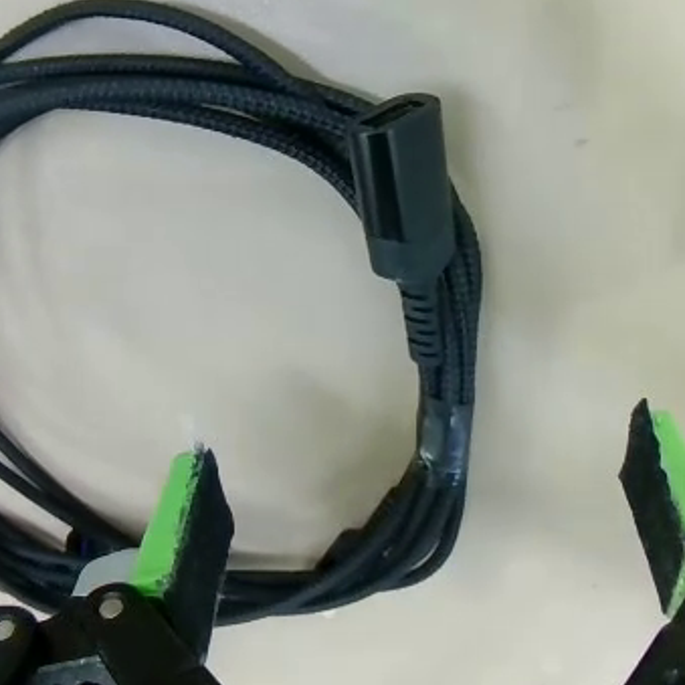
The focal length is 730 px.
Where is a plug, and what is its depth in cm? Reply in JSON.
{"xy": [401, 182], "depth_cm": 12.1}
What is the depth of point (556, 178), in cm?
15.0
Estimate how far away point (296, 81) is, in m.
0.14
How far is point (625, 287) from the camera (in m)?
0.16
